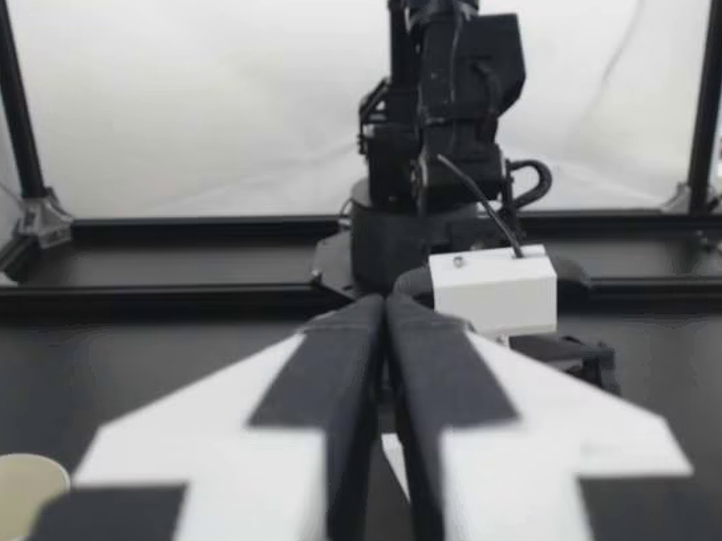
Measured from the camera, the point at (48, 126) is 35.9 in away.
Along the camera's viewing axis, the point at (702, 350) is 26.1 in out.
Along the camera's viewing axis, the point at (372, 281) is 27.6 in out.
